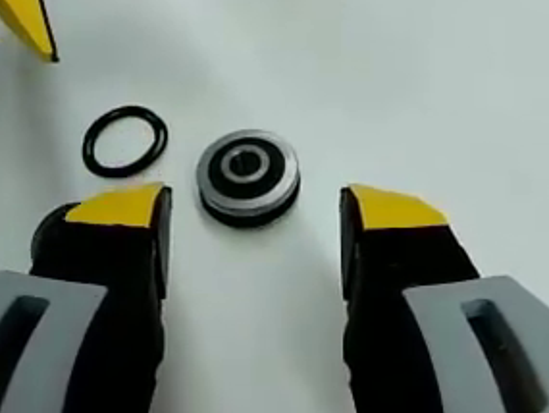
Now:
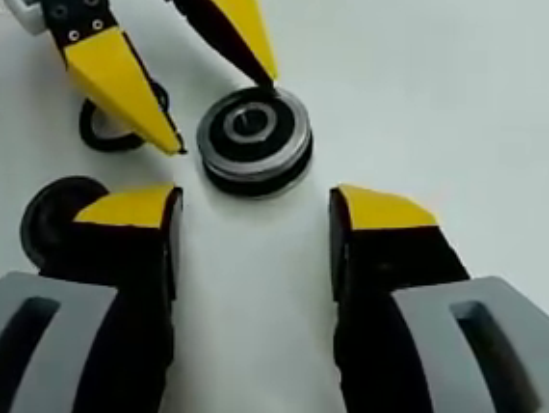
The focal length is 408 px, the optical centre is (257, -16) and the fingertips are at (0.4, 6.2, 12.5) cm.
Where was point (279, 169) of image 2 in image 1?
[270, 206]
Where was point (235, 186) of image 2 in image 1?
[230, 219]
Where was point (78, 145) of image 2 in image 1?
[80, 169]
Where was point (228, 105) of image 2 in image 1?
[224, 145]
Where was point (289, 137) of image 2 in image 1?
[280, 179]
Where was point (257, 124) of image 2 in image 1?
[251, 166]
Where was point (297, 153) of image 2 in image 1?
[286, 193]
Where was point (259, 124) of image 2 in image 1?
[252, 166]
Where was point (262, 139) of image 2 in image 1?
[256, 180]
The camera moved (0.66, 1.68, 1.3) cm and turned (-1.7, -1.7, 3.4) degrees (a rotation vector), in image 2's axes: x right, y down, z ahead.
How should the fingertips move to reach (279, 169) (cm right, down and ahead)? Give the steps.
In image 1: (270, 206)
Lens distortion: too large to triangulate
Depth ≈ 12.8 cm
Right of the camera ≈ 0.8 cm
Down from the camera ≈ 6.3 cm
Offset = (right, down, depth) − fingertips = (0.8, 6.3, 12.8) − (0.4, 6.2, 12.5) = (0.4, 0.1, 0.3) cm
Between the fingers? yes
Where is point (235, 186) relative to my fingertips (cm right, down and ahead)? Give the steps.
In image 1: (230, 219)
Lens distortion: large, but it has little effect on this depth
Without the rotation = (230, 219) rotated by (1.7, 1.7, -3.4) degrees = (256, 204)
Shift in x = 256 − 235 = 21 px
Pixels from centre = 256 − 257 = -1 px
Depth = (focal length × move right − pixels from centre × move ahead) / shift = (408 × 0.66 − (-1) × 1.3) / 21 = (269.28 − (-1.3)) / 21 = 270.58 / 21 = 12.9 cm
Right of the camera ≈ -0.7 cm
Down from the camera ≈ 7.0 cm
Offset = (right, down, depth) − fingertips = (-0.7, 7.0, 12.9) − (0.4, 6.2, 12.5) = (-1.1, 0.8, 0.4) cm
Between the fingers? yes
